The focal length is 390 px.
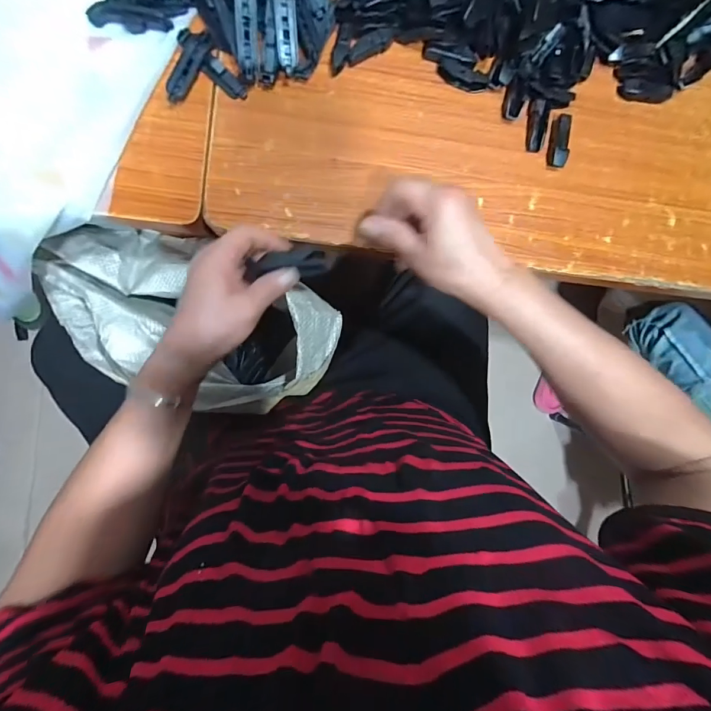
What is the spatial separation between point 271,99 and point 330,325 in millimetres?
239

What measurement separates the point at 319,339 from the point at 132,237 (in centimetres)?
31.9

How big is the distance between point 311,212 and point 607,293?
33.36 inches

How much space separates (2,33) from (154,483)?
16.15 inches

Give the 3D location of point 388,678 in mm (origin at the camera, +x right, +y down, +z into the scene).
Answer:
(15, 146, 176)

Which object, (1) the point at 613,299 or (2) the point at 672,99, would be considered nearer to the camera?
(2) the point at 672,99

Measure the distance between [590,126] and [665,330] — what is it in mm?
427

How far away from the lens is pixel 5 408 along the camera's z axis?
0.935 metres

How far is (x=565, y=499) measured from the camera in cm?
102.6

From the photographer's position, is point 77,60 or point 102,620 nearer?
point 102,620

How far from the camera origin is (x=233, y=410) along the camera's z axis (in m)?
0.460

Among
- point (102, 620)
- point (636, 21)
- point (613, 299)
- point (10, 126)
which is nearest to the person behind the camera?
point (102, 620)

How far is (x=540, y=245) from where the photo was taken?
16.15 inches

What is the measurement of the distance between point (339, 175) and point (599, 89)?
29.2 centimetres

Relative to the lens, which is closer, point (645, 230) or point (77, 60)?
point (77, 60)

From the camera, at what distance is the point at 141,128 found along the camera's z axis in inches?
14.83

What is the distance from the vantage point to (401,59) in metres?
0.397

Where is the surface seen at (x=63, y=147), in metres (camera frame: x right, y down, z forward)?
(-0.265, -0.189, 0.354)

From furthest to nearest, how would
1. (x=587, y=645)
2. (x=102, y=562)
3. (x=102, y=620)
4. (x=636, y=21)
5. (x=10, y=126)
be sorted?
(x=636, y=21)
(x=10, y=126)
(x=102, y=562)
(x=102, y=620)
(x=587, y=645)

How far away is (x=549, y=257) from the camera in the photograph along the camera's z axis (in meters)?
0.411

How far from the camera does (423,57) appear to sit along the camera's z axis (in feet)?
1.305

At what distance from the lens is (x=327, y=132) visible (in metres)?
0.393

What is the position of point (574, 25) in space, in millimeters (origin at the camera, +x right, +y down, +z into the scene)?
(220, -332, 391)
